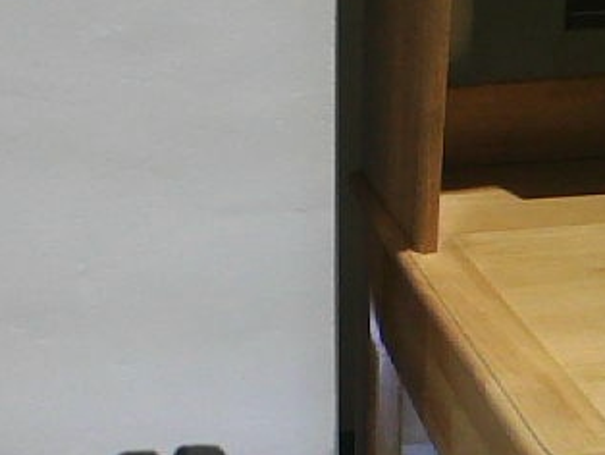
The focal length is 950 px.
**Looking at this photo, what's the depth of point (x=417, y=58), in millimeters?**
About 758 mm from the camera.

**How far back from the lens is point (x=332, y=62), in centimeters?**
The camera is 71.8 cm from point (x=332, y=62).

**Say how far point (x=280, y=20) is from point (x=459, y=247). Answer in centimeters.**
I'd say 23.4 cm.

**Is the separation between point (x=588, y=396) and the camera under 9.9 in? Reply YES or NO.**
NO

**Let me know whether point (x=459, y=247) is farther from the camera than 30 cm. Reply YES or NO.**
YES

